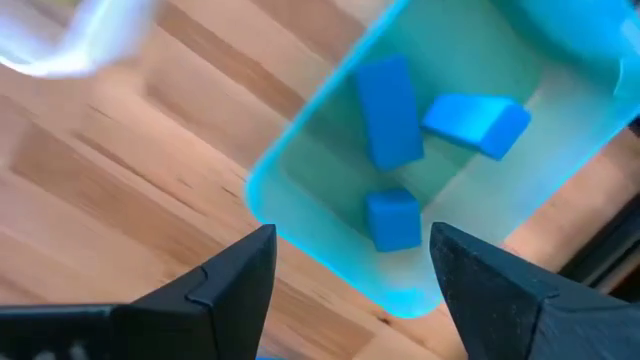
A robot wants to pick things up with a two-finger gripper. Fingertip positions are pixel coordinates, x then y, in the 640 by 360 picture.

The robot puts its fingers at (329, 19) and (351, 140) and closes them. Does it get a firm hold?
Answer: No

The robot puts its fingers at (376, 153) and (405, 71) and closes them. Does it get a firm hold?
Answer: No

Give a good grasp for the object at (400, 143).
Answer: [[369, 171], [400, 46]]

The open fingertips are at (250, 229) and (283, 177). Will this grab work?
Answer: No

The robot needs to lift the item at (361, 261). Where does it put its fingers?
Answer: [[307, 269], [358, 223]]

